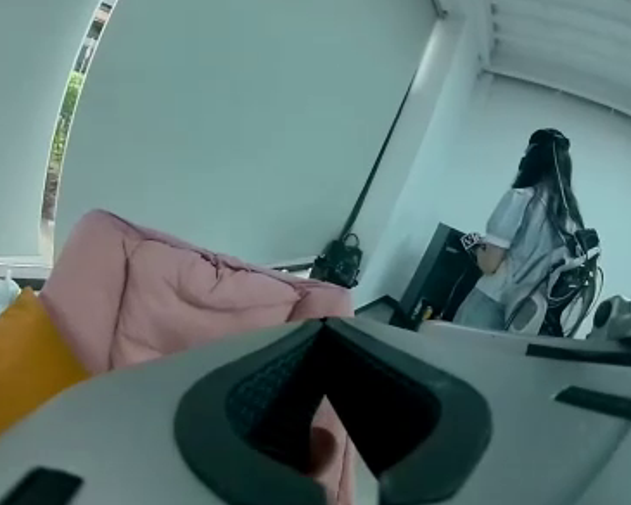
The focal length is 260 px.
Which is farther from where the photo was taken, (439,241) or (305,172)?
(439,241)

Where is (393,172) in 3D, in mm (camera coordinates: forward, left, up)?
(1684, -538, 540)

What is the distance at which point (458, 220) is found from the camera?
2.264 metres

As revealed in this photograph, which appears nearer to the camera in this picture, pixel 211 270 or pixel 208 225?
pixel 211 270

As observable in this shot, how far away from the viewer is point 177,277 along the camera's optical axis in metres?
0.512

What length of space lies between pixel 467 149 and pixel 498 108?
51.2 centimetres

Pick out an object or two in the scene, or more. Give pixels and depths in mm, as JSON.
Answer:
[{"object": "armchair", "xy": [177, 286], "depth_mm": 510}]

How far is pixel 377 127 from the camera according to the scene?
148.7 cm

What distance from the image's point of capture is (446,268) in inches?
74.80

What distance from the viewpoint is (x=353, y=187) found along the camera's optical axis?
65.28 inches

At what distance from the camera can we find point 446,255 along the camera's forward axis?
187.3 centimetres

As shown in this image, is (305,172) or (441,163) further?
(441,163)

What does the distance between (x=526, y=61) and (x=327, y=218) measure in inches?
94.39

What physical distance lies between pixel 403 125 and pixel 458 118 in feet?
2.715

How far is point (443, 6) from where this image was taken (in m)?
1.206

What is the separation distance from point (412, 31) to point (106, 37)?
1640 mm

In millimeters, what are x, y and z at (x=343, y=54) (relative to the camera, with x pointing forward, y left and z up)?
(963, -128, 889)

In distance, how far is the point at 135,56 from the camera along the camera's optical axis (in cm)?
47.8
